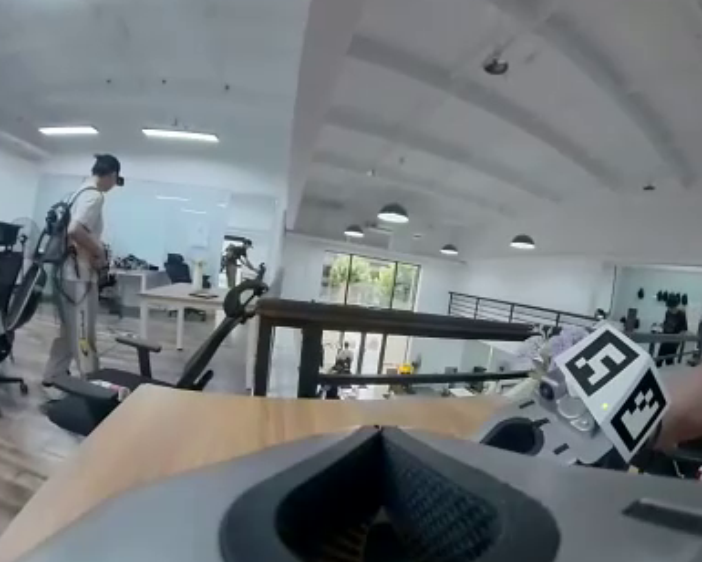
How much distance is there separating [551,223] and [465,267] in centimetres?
264.1

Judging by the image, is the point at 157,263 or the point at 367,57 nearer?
the point at 367,57

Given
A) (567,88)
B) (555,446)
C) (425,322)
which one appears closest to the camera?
(555,446)

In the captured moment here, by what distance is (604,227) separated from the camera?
4.534 meters

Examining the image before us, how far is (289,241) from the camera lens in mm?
6371

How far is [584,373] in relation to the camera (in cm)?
17.7

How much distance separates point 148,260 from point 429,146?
5.290 metres

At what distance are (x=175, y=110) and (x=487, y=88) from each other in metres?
4.991

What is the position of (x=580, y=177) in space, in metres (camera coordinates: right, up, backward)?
(4.319, 2.046, -4.068)

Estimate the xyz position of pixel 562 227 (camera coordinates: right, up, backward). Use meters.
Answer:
(4.875, 1.316, -5.293)

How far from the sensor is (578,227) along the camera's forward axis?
16.364 feet

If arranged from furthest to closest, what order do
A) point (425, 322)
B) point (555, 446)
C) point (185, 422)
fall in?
point (425, 322) > point (185, 422) > point (555, 446)

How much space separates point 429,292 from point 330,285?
8.687ft

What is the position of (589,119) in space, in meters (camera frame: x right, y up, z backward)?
(3.181, 2.279, -2.661)

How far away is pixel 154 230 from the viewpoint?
175.01 inches

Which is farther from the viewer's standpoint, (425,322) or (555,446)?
(425,322)

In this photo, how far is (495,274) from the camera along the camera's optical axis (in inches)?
267.55

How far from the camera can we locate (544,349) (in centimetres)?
48.6

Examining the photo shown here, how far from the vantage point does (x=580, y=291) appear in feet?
16.672

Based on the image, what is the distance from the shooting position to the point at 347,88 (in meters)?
3.383

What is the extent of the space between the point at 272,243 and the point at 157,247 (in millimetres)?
2100

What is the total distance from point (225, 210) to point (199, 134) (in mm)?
1512

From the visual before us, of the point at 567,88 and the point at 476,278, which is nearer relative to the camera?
the point at 567,88
